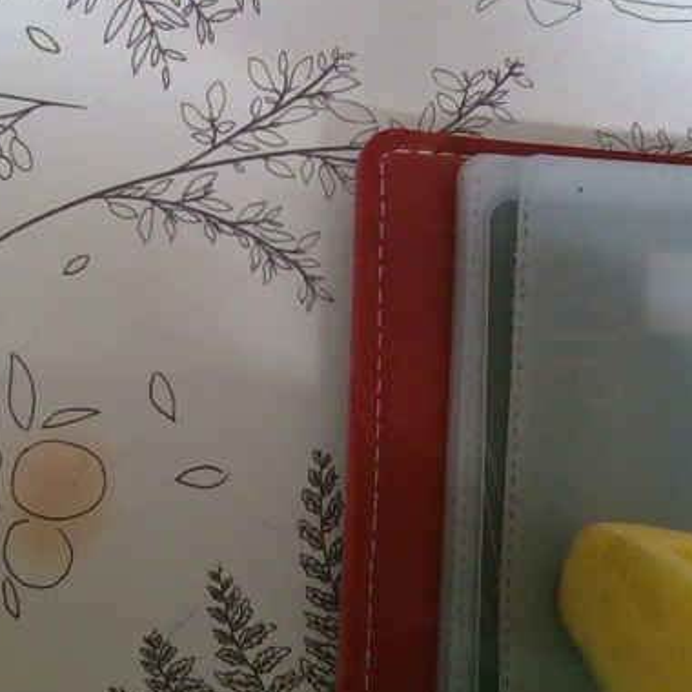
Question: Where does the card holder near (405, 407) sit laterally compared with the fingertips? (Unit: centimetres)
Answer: Right 1.6 centimeters.

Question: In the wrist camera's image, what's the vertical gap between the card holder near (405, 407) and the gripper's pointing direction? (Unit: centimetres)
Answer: Up 1.7 centimeters.

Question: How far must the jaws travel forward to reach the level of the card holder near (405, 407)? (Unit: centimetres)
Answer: 1.0 centimeters.

